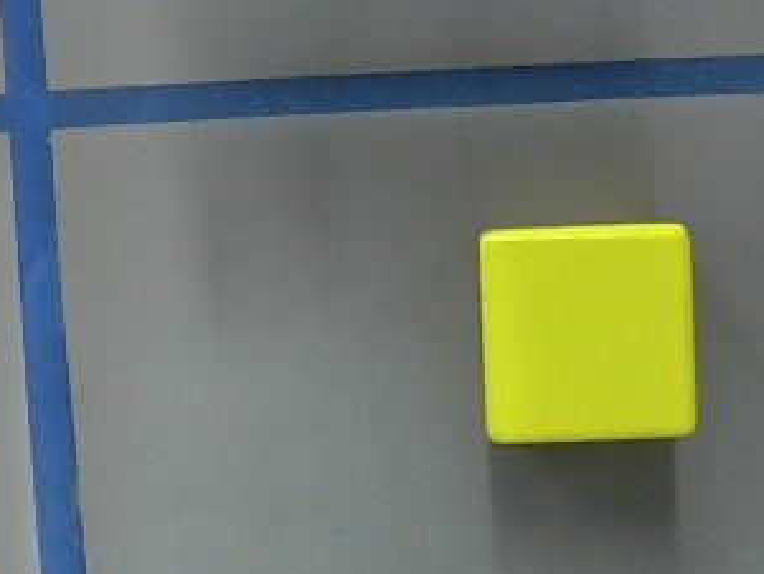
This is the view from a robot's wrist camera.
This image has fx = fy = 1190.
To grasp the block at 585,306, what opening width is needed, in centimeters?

approx. 5.0 cm

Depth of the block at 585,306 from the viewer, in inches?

approx. 11.0 in

